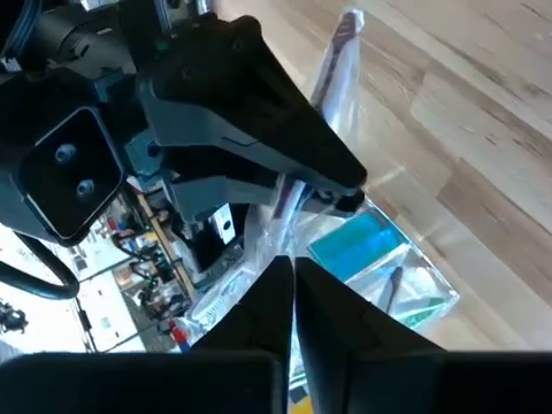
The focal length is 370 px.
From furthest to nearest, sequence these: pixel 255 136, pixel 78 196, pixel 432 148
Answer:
pixel 432 148, pixel 78 196, pixel 255 136

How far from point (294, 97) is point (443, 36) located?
0.129 metres

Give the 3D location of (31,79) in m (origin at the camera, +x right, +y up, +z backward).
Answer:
(-0.097, 0.050, -0.144)

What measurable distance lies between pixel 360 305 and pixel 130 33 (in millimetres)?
120

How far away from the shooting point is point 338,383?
0.227 feet

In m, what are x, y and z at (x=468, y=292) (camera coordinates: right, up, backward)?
(0.150, -0.067, -0.293)

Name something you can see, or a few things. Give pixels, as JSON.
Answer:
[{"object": "wrapped toothbrush", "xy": [284, 224]}]

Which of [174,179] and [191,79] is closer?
[191,79]

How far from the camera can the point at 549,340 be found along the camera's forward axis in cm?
24.4

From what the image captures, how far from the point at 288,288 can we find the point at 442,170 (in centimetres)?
21.7

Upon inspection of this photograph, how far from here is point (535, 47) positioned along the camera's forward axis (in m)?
0.178

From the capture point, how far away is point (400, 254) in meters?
0.323

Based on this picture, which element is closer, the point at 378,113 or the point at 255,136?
the point at 255,136

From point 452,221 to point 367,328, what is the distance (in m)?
0.238

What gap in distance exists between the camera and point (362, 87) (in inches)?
11.60

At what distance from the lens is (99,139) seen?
152mm

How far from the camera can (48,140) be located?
0.439 feet

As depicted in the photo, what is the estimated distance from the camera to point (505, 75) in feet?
0.638
